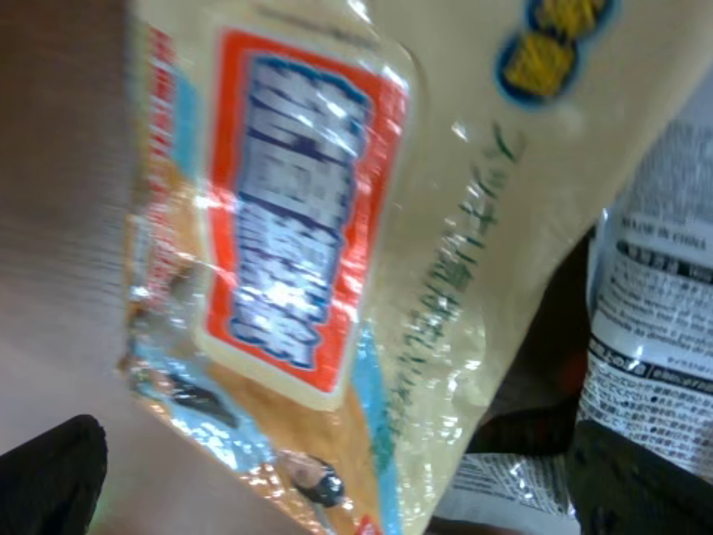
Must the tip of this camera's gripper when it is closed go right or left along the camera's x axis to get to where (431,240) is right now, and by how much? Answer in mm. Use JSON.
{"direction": "right", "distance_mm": 19}

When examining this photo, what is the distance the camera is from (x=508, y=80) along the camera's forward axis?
7.5 centimetres

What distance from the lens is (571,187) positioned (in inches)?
3.24

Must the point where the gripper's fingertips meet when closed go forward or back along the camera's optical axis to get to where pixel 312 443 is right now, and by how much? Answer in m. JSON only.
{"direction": "forward", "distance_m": 0.044}

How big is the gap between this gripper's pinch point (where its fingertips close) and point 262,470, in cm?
6.8

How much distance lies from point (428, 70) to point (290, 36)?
0.03 meters

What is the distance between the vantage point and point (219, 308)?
133 mm

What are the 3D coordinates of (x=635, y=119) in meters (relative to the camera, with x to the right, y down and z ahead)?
(0.044, -0.023, 0.077)

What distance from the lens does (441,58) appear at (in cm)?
8.1

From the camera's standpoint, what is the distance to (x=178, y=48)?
0.10m

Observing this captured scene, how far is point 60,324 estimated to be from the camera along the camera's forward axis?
0.768ft

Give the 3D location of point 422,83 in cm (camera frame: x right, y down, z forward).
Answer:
(1.1, -3.2, 8.4)

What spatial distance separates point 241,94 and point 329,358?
0.217ft

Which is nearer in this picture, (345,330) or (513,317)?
(513,317)

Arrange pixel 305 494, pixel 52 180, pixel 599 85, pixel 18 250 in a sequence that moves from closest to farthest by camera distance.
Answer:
pixel 599 85 → pixel 305 494 → pixel 52 180 → pixel 18 250

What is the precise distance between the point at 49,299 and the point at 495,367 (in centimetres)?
22.0

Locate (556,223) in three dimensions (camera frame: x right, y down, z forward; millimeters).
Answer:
(35, -8, 86)

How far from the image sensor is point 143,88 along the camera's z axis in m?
0.11

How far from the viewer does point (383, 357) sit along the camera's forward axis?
0.11m

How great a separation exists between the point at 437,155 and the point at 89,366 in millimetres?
229

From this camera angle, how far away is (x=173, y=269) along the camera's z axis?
136mm

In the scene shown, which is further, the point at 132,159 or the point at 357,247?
the point at 132,159

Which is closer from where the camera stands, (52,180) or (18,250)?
(52,180)

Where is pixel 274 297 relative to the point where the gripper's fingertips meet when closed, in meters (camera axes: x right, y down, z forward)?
(-0.017, -0.027, 0.028)

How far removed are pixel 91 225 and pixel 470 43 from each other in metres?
0.17

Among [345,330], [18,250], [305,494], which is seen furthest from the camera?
[18,250]

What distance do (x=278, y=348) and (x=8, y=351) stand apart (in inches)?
8.96
